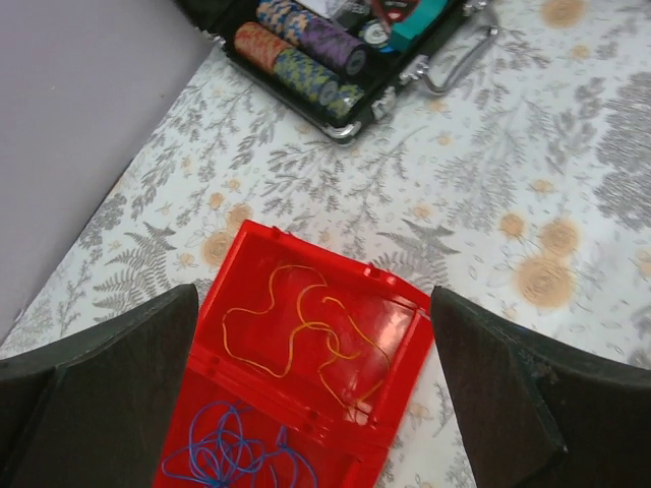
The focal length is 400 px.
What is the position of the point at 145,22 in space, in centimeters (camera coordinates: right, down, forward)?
(-19.1, -25.0, 43.9)

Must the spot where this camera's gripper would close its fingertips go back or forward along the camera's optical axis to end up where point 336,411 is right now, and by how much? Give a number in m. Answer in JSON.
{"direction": "forward", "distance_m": 0.162}

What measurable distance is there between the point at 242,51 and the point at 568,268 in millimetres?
400

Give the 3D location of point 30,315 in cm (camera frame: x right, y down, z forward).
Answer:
(-34.9, 8.3, 47.9)

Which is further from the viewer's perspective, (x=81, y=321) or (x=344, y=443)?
(x=81, y=321)

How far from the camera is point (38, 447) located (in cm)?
6.5

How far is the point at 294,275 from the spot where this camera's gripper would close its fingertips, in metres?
0.25

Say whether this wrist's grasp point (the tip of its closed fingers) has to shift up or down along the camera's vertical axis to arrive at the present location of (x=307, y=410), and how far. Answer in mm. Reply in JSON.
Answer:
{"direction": "down", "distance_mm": 98}

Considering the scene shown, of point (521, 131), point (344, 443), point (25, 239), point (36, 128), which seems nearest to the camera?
point (344, 443)

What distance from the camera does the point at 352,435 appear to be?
28.6 cm

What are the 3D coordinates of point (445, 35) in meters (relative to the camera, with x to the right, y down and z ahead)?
(0.130, -0.216, 0.402)

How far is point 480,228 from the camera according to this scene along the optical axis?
363 millimetres

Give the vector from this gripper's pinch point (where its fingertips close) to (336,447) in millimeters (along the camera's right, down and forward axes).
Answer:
(15, 123, 130)

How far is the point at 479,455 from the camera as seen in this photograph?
0.10 m

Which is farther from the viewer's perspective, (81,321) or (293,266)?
(81,321)

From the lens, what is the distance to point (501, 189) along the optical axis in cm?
36.6

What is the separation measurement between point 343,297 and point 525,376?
29.6cm

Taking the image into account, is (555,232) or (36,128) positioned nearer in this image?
(555,232)

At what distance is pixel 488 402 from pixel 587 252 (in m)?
0.30

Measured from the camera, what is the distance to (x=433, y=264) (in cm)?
36.5

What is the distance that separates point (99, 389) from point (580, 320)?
0.35m

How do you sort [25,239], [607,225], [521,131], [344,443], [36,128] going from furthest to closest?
[25,239] > [36,128] > [521,131] > [607,225] > [344,443]

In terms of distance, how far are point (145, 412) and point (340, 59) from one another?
1.261ft

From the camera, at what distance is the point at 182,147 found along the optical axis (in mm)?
484

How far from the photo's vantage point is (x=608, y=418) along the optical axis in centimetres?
5.9

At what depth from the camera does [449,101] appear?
40.5 cm

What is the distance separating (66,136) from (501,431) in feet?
1.61
